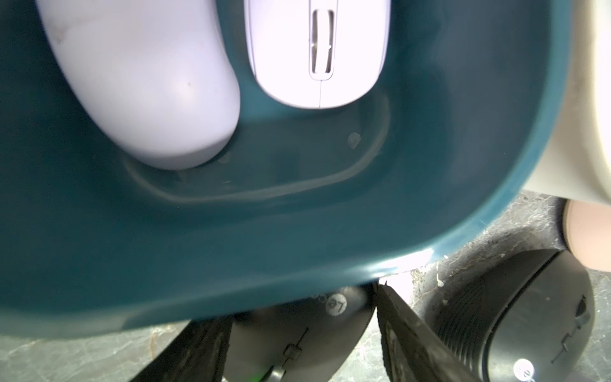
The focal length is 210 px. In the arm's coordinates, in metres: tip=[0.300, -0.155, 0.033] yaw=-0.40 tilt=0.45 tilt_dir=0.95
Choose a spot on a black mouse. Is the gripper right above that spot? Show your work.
Black mouse: at (516, 322)
Where the gripper would land: (305, 303)
Error right in the image ≈ 0.104 m
Error up in the image ≈ -0.014 m
Image right, in the arm's axes = (cos(yaw), sin(yaw)) = (cos(-0.40), sin(-0.40)) = (0.921, -0.389)
Image up, in the arm's axes = (-sin(yaw), cos(yaw)) = (0.389, 0.921)
Move = error right · image right + error up · image up = 0.104 · (0.921, -0.389) + (-0.014) · (0.389, 0.921) = (0.090, -0.053) m
Target = tip + move = (0.300, -0.155) + (0.090, -0.053) = (0.390, -0.208) m
Distance to move = √(0.090² + (-0.053)²) = 0.104 m
Lined up (within 0.02 m)? 0.104 ≥ 0.02, so no
